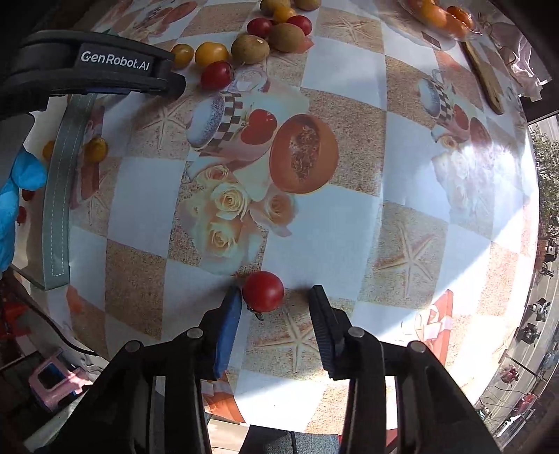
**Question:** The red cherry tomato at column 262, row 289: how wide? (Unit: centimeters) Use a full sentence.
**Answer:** A gripper closing on the red cherry tomato at column 262, row 289 needs an opening of about 2.2 centimeters.

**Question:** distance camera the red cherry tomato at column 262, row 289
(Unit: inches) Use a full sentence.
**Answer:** The distance from the camera to the red cherry tomato at column 262, row 289 is 4.3 inches.

